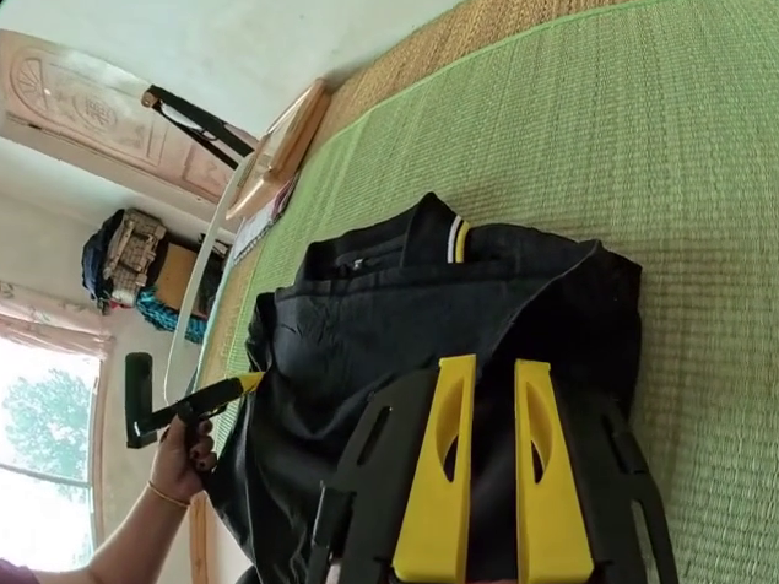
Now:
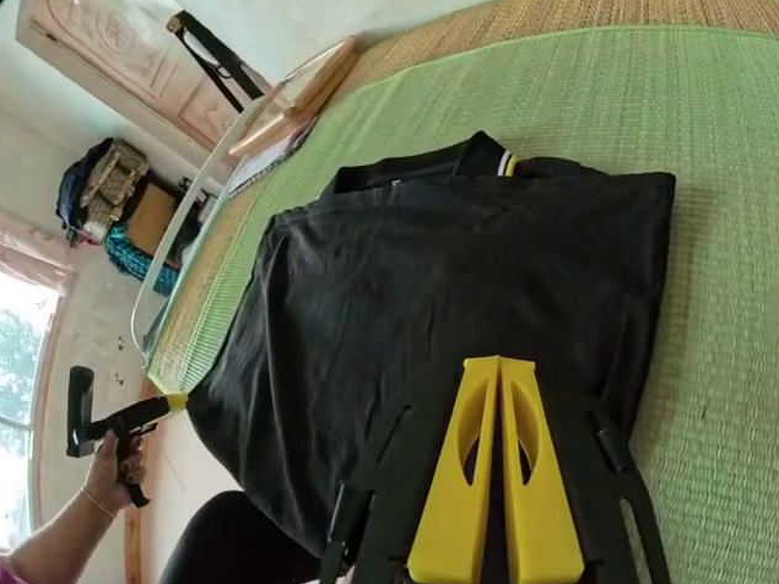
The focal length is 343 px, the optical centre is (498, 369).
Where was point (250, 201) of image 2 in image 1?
[252, 267]
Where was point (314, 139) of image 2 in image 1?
[296, 200]
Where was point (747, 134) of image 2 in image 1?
[758, 135]
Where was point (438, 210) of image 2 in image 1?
[392, 302]
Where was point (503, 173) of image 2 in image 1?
[452, 253]
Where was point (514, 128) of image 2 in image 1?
[470, 174]
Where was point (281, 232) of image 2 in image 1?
[267, 315]
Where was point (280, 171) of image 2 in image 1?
[271, 236]
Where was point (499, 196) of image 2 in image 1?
[450, 282]
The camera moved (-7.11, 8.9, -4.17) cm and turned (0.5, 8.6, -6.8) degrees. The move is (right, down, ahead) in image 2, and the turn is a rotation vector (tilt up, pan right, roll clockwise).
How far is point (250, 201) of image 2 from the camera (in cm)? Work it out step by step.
In image 1: (252, 267)
Lens distortion: too large to triangulate
Depth by eye ≈ 62.5 cm
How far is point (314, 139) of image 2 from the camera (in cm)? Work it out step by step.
In image 1: (296, 200)
Lens distortion: too large to triangulate
Depth by eye ≈ 57.8 cm
